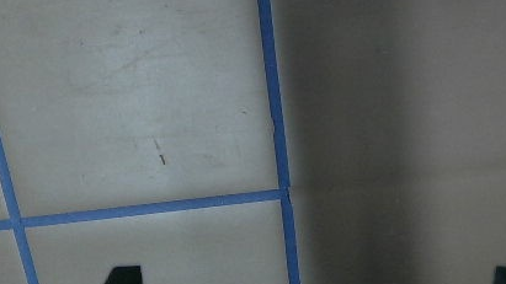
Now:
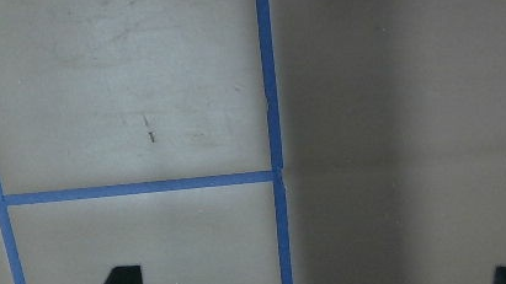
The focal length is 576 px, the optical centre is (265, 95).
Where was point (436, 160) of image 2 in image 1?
[438, 176]
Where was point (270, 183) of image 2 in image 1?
[277, 202]
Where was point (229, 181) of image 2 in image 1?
[238, 200]
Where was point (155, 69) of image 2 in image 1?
[165, 95]
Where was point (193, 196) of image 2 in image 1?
[204, 215]
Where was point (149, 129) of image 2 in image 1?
[160, 152]
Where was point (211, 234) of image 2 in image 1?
[221, 251]
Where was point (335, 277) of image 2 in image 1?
out of view
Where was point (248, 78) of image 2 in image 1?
[254, 101]
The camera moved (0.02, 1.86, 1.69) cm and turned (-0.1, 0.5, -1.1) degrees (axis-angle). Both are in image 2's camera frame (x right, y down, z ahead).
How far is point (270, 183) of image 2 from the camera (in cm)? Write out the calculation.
Same point in image 1: (277, 202)
Lens distortion: small
With the camera's turn undone = (277, 202) rotated by (0.1, -0.5, 1.1) degrees = (270, 201)
Parallax in y = 201 - 183 = 18 px
Pixels from centre = 201 - 95 = 106 px
Depth = (focal length · move down - pixels from centre · move ahead) / parallax = (576 · 1.86 - 106 · 1.69) / 18 = (1071.36 - 179.14) / 18 = 892.22 / 18 = 49.6 cm
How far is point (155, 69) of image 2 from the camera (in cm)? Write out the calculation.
Same point in image 1: (165, 95)
Lens distortion: small
With the camera's turn undone = (165, 95) rotated by (0.1, -0.5, 1.1) degrees = (160, 92)
Parallax in y = 92 - 69 = 23 px
Pixels from centre = 92 - 95 = -3 px
Depth = (focal length · move down - pixels from centre · move ahead) / parallax = (576 · 1.86 - (-3) · 1.69) / 23 = (1071.36 - (-5.07)) / 23 = 1076.43 / 23 = 46.8 cm
